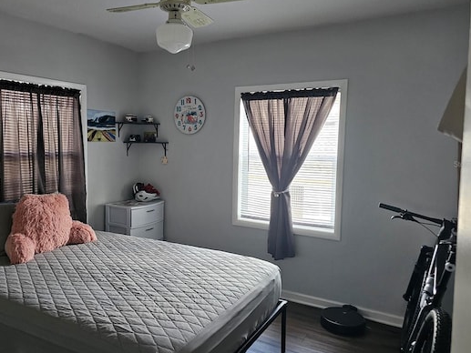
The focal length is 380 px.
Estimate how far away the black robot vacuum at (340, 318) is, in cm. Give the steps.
Edge pixels: (320, 319), (365, 319)
Actual span ~ 37.9 cm
Apparent span = 365 - 320 = 45 px
Distance = focal length * actual span / apparent span = 380 * 37.9 / 45 = 320.0 cm
